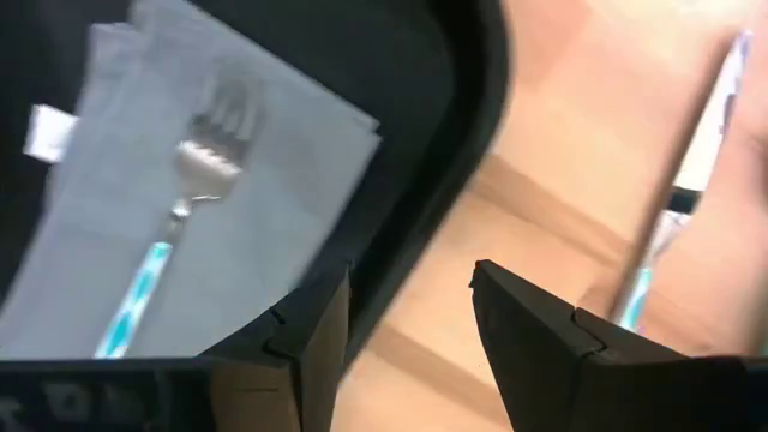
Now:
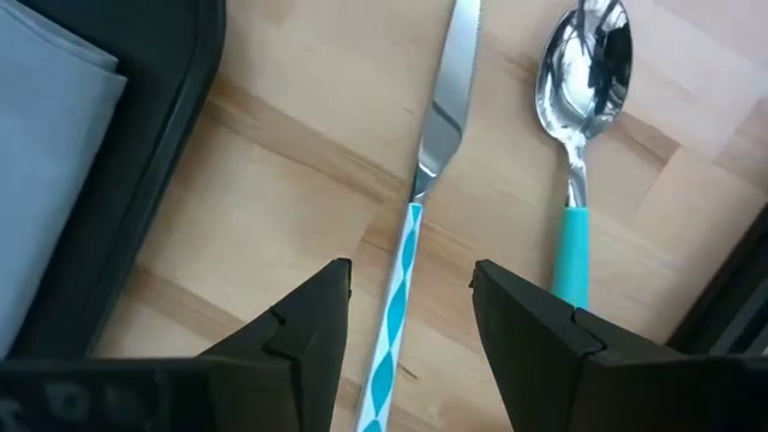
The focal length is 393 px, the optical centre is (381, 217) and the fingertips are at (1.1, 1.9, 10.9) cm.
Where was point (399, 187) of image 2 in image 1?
[628, 252]
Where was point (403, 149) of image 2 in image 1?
[638, 215]
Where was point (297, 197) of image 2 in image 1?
[524, 255]
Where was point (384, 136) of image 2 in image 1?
[620, 202]
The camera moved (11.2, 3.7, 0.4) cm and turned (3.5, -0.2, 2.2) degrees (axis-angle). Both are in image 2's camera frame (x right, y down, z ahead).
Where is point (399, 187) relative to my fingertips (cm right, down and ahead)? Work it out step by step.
Match in image 1: (628, 252)
Lens distortion: small
Corrected for the turn = (628, 252) rotated by (-3.5, 0.2, -2.2) degrees = (633, 267)
Disparity in x = 633 - 399 = 234 px
Pixels from centre = 633 - 381 = 252 px
Depth = (focal length * move right - pixels from centre * move ahead) / disparity = (393 * 11.2 - 252 * 0.4) / 234 = (4401.6 - 100.8) / 234 = 4300.8 / 234 = 18.4 cm
Right of the camera = (x - centre x) * depth / focal length = (399 - 381) * 18.4 / 393 = 0.8 cm
Down from the camera = (y - centre y) * depth / focal length = (187 - 217) * 18.4 / 393 = -1.4 cm
From the fingertips = (right, down, depth) - fingertips = (0.8, -1.4, 18.4) - (1.1, 1.9, 10.9) = (-0.3, -3.3, 7.5) cm
Between the fingers? no
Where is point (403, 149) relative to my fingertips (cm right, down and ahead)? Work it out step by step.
Match in image 1: (638, 215)
Lens distortion: small
Corrected for the turn = (638, 215) rotated by (-3.5, 0.2, -2.2) degrees = (640, 229)
Disparity in x = 640 - 403 = 237 px
Pixels from centre = 640 - 381 = 259 px
Depth = (focal length * move right - pixels from centre * move ahead) / disparity = (393 * 11.2 - 259 * 0.4) / 237 = (4401.6 - 103.6) / 237 = 4298 / 237 = 18.1 cm
Right of the camera = (x - centre x) * depth / focal length = (403 - 381) * 18.1 / 393 = 1.0 cm
Down from the camera = (y - centre y) * depth / focal length = (149 - 217) * 18.1 / 393 = -3.1 cm
From the fingertips = (right, down, depth) - fingertips = (1.0, -3.1, 18.1) - (1.1, 1.9, 10.9) = (-0.1, -5.0, 7.2) cm
Between the fingers? no
